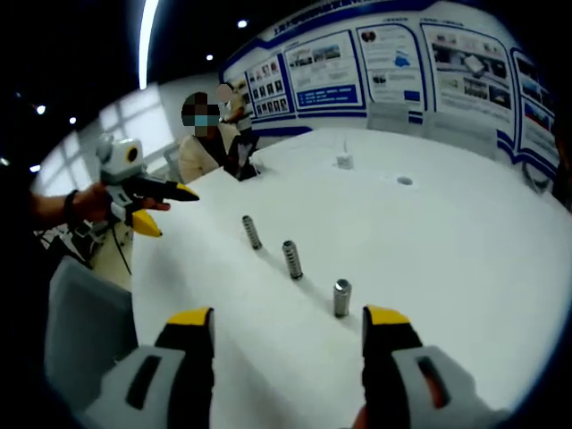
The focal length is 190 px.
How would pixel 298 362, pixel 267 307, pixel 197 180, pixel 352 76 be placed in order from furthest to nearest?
pixel 352 76, pixel 197 180, pixel 267 307, pixel 298 362

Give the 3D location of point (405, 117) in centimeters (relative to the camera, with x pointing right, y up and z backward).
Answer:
(111.0, 99.5, -133.5)

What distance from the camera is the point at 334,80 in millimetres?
1823

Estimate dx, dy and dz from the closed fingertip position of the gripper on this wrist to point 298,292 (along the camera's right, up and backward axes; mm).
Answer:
(8, -23, -88)

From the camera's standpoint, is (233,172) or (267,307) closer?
(267,307)

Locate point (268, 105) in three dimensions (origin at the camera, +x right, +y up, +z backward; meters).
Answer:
(-0.371, 2.107, -2.939)

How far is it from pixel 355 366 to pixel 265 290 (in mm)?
140

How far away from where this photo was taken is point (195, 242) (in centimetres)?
33.9

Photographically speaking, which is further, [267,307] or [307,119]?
[307,119]

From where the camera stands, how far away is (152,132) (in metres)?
2.98

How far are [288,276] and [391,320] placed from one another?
17.5cm

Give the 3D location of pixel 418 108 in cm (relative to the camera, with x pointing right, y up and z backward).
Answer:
(132.4, 115.5, -131.1)

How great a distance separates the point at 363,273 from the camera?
0.21m

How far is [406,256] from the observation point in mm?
217

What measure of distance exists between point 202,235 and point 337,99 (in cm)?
242.0

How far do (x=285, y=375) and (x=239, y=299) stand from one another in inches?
4.49

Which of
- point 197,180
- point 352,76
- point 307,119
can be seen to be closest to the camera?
point 197,180

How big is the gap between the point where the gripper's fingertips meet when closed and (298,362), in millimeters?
76

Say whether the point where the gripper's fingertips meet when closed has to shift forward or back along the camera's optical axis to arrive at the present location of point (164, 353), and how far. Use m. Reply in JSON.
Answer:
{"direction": "back", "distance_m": 0.080}

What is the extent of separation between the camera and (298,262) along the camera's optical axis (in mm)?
214

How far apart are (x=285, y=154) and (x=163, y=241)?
54.0 centimetres

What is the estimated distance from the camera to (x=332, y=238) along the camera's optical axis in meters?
0.28

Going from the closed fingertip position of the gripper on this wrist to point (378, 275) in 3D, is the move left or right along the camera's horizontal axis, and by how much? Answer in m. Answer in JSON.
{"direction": "right", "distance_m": 0.106}

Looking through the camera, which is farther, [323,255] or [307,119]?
[307,119]

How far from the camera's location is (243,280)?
9.60 inches

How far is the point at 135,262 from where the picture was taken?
1.055ft

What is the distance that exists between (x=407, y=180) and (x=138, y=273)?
0.65 metres
